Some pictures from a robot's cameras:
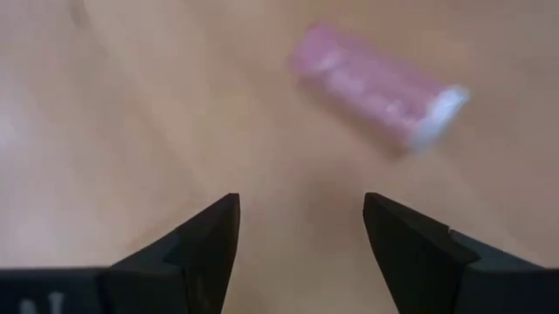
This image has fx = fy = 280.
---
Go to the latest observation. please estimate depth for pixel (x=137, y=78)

Somewhere near 14.3 cm.

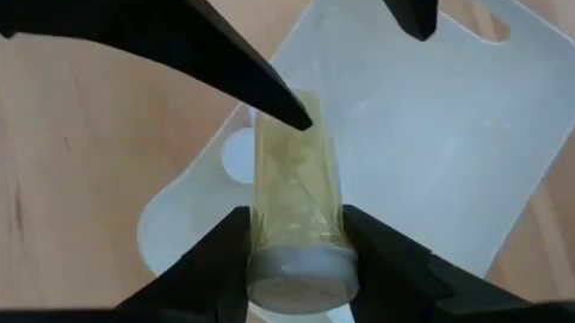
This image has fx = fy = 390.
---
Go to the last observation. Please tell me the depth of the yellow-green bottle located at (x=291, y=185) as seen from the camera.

Roughly 10.4 cm from the viewpoint.

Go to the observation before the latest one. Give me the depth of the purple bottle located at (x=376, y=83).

Its depth is about 12.8 cm.

